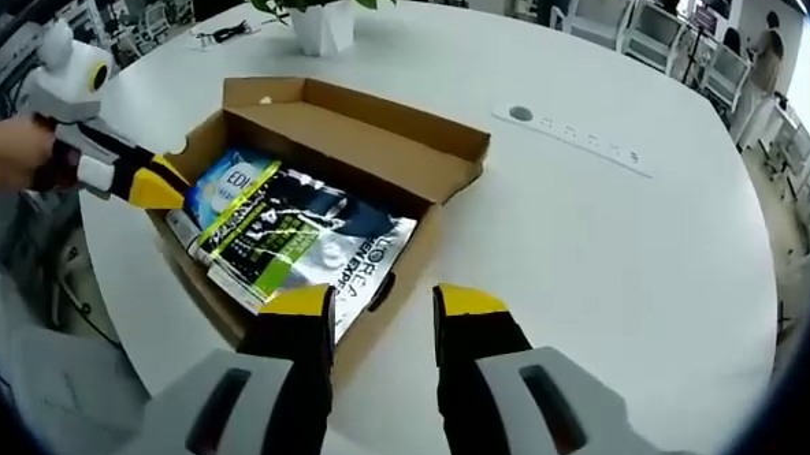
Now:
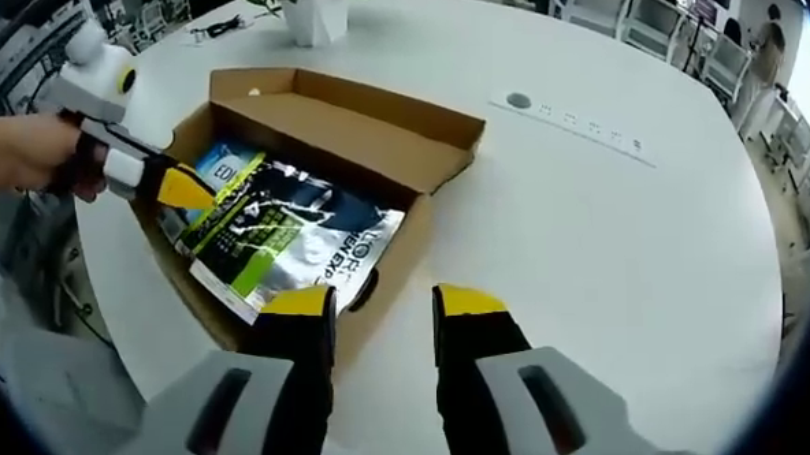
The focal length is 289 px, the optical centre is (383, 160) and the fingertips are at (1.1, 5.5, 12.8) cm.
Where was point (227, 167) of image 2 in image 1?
[241, 174]
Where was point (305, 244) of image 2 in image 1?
[323, 250]
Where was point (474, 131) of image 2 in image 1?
[479, 144]
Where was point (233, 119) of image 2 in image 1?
[246, 127]
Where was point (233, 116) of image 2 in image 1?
[246, 124]
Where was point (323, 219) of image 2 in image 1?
[338, 225]
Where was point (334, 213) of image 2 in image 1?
[349, 221]
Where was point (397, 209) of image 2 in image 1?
[409, 217]
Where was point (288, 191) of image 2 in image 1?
[303, 199]
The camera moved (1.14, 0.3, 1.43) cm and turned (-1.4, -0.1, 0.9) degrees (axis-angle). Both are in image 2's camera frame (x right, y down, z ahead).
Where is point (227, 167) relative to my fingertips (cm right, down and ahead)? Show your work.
Same point in image 1: (241, 174)
Lens distortion: too large to triangulate
Depth by eye ≈ 29.7 cm
Right of the camera ≈ -17.8 cm
Down from the camera ≈ 0.8 cm
Offset = (right, down, depth) - fingertips = (-17.8, 0.8, 29.7) - (1.1, 5.5, 12.8) = (-18.9, -4.7, 16.9) cm
Between the fingers? no
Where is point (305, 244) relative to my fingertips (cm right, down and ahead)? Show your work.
Same point in image 1: (323, 250)
Lens distortion: too large to triangulate
Depth by eye ≈ 19.4 cm
Right of the camera ≈ -5.5 cm
Down from the camera ≈ 6.0 cm
Offset = (right, down, depth) - fingertips = (-5.5, 6.0, 19.4) - (1.1, 5.5, 12.8) = (-6.6, 0.5, 6.6) cm
Between the fingers? no
